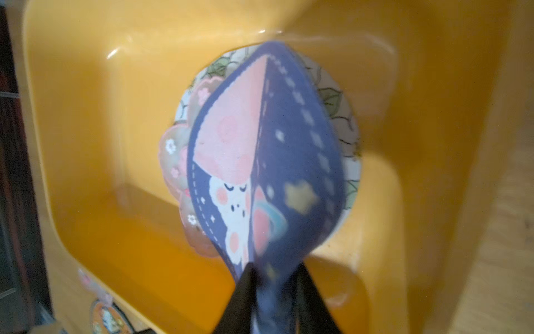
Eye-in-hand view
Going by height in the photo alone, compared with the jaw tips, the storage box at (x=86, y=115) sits higher.
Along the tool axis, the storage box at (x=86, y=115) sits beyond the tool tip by 6 in.
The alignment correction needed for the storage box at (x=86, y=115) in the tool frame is 9 in left and 2 in up.
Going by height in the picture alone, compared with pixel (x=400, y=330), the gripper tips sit higher.
